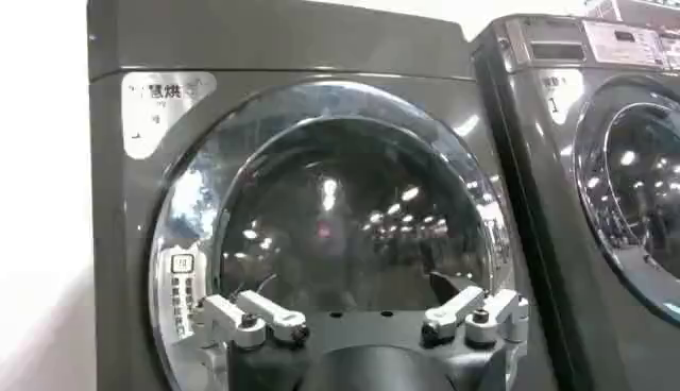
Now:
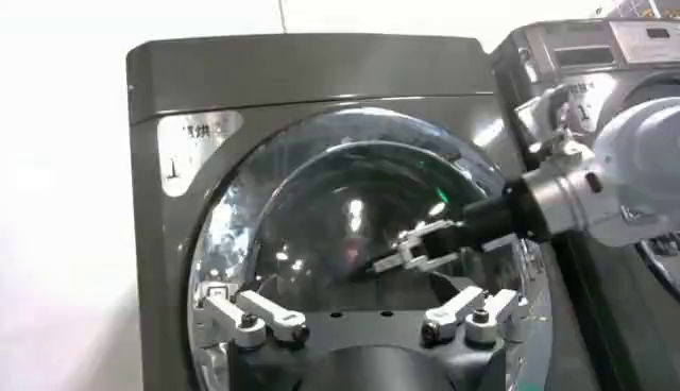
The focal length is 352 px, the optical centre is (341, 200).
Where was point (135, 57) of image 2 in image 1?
[97, 5]
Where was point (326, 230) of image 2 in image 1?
[299, 204]
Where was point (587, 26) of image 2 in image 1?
[562, 22]
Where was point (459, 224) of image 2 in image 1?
moved
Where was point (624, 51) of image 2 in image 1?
[593, 50]
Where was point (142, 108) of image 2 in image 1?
[105, 62]
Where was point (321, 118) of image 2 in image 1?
[298, 88]
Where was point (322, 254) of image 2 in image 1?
[292, 234]
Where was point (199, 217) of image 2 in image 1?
[164, 182]
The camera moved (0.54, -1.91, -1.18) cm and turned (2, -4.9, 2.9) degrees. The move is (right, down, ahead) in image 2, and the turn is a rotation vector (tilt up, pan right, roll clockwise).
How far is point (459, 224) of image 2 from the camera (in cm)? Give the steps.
Same point in image 1: it moved, so can't triangulate
Depth by eye ≈ 34.3 cm
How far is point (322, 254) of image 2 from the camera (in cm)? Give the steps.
Same point in image 1: (292, 234)
Lens distortion: small
With the camera's turn undone = (292, 234) rotated by (-2, 4.9, -2.9) degrees = (324, 248)
Disparity in y = 248 - 254 = -6 px, too small to triangulate
Depth by eye ≈ 51.6 cm
